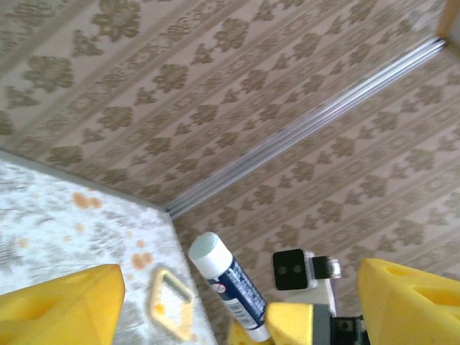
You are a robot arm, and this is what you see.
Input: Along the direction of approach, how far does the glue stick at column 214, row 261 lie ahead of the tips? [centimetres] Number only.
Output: 6.8
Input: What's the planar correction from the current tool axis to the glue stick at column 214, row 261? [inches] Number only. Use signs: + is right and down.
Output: (-0.5, 2.3)
